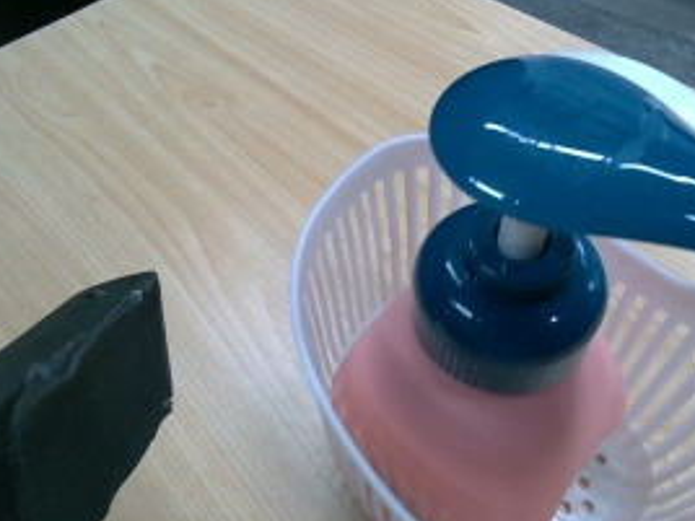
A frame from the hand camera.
Guess how far the pump bottle at (x=509, y=377) is from the lens. Roughly is fine. Say it as you would aloud. eleven centimetres
Please report the distance between the lens and the white basket at (x=353, y=260). Roughly is fine. Say it as you would aloud. twenty centimetres
What's the additional depth of pixel (x=258, y=224) compared with pixel (x=416, y=309)? Roughly is fine. Say it as you would aloud. eighteen centimetres
Give me the range from the camera to pixel (x=512, y=312). Roughly is fine. Say it as you would aloud. ten centimetres
Find the depth of pixel (x=309, y=115). Roughly is fine. Say it as you would aloud. thirty-four centimetres
